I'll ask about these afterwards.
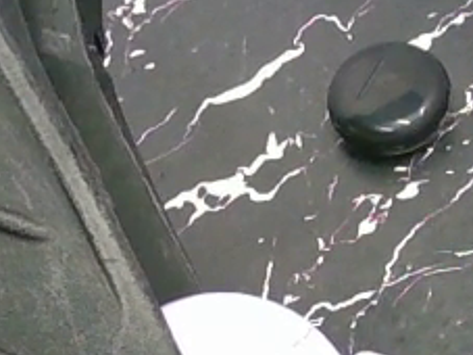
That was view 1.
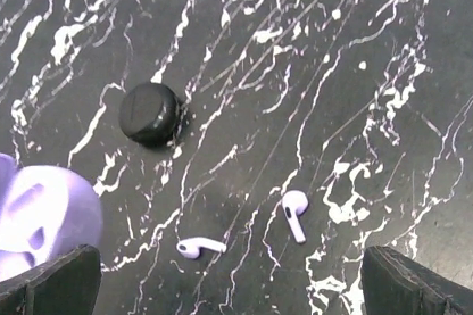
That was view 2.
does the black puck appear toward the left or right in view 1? Right
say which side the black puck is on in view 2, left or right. Left
